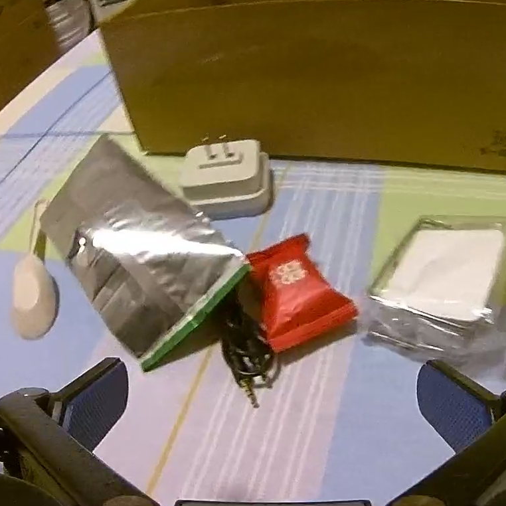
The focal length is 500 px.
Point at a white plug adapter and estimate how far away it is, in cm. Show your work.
Location: (226, 179)
Opposite edges: (179, 184), (272, 176)
Span in the image = sqrt((272 - 179)**2 + (184 - 176)**2) = 93 px
Real span ~ 6.7 cm
Depth = focal length * real span / span in the image = 500 * 6.7 / 93 = 36.0 cm
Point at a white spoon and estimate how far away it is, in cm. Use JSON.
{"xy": [34, 299], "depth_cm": 29.3}
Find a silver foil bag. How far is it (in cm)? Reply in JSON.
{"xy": [142, 253], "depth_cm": 26.9}
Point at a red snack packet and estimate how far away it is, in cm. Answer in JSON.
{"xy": [296, 291], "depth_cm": 25.9}
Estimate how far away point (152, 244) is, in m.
0.271
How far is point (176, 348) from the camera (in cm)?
26.9
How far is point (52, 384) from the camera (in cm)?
26.0
